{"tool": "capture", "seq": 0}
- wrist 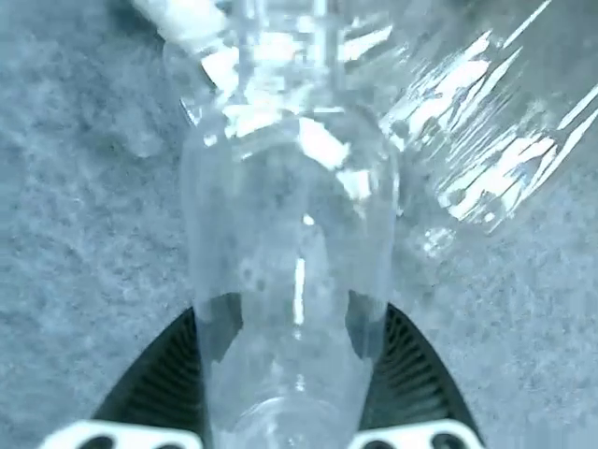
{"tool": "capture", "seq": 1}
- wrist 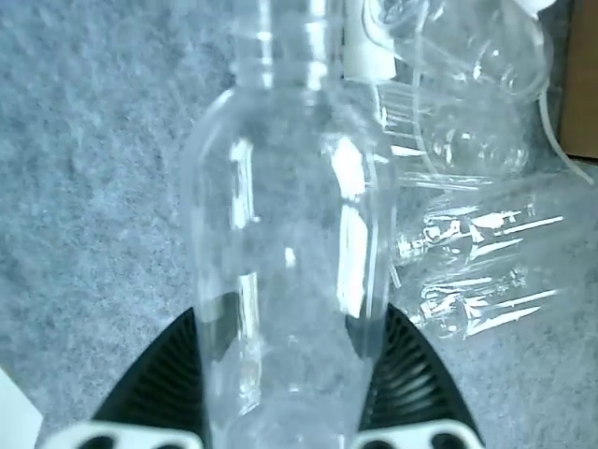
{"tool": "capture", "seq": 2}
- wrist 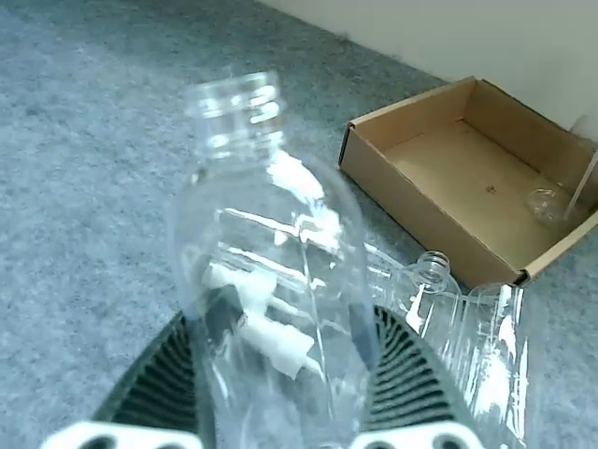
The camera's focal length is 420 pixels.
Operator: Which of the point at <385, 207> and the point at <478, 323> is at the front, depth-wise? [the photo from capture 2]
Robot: the point at <478, 323>
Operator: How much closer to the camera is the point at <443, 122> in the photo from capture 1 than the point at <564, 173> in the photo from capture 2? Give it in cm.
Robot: 10.4 centimeters
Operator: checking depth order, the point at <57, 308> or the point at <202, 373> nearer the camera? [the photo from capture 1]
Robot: the point at <202, 373>
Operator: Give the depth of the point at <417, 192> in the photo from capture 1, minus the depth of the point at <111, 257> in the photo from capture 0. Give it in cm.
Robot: 6.0 centimeters
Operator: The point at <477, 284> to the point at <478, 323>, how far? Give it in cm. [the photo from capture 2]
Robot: 2.3 centimeters
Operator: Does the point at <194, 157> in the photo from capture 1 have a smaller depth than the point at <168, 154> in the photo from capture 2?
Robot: yes
